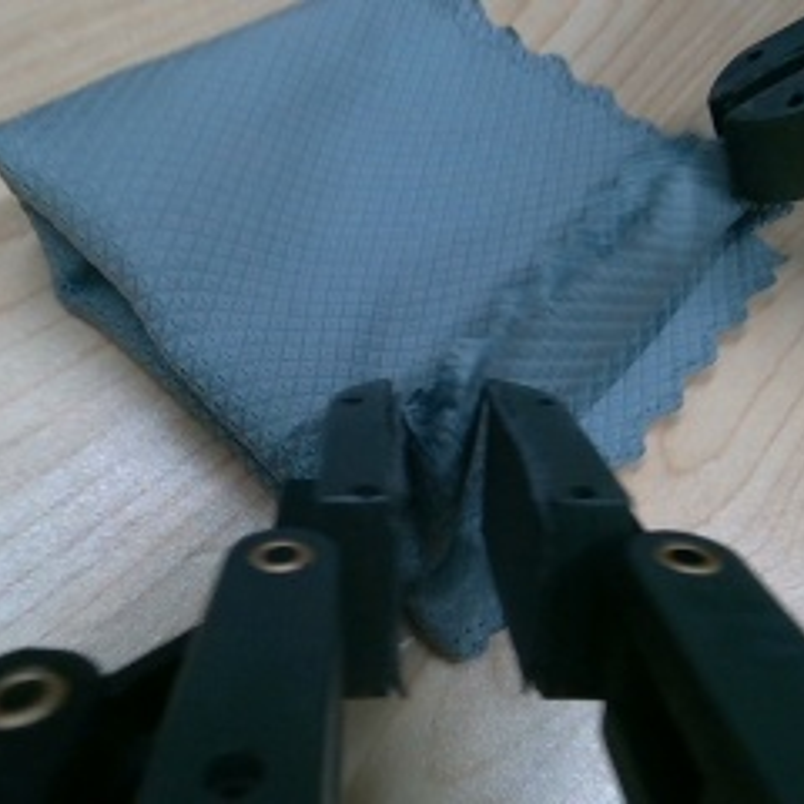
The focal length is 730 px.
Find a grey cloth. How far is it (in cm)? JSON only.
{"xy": [346, 202], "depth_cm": 12.7}
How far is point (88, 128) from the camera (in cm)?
10.6
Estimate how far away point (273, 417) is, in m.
0.10
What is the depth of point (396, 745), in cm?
9.7
